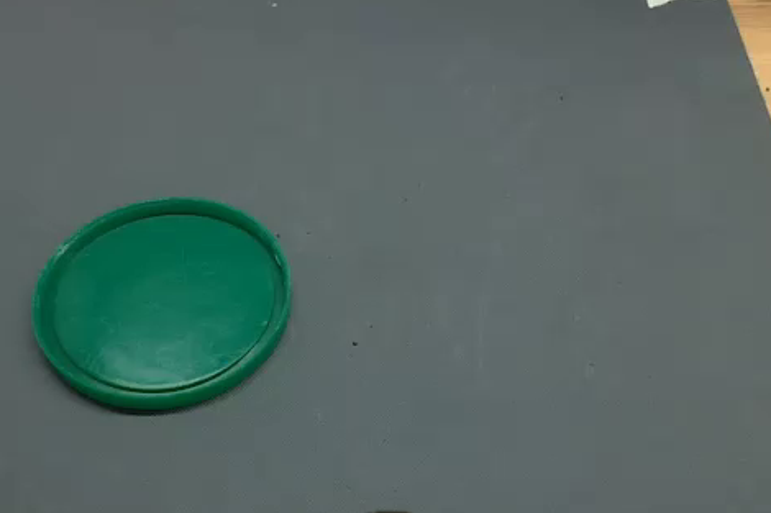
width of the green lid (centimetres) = 8
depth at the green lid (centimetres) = 33
